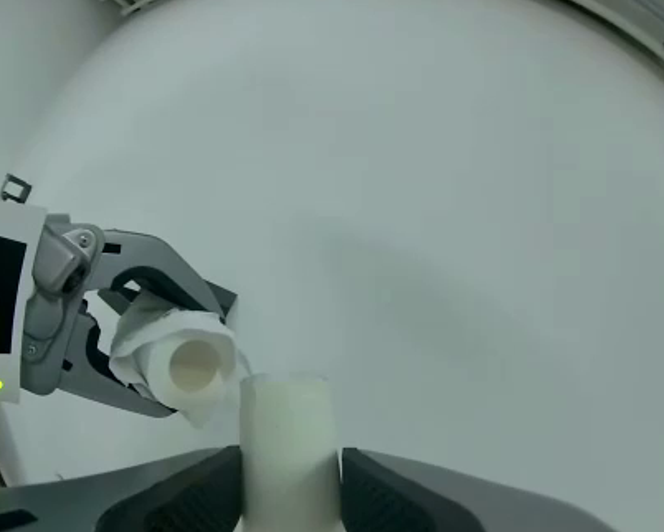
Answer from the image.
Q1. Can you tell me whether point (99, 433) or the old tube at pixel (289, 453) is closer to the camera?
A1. old tube at pixel (289, 453)

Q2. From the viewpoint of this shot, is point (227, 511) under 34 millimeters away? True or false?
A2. false

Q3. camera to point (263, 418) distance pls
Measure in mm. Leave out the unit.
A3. 85

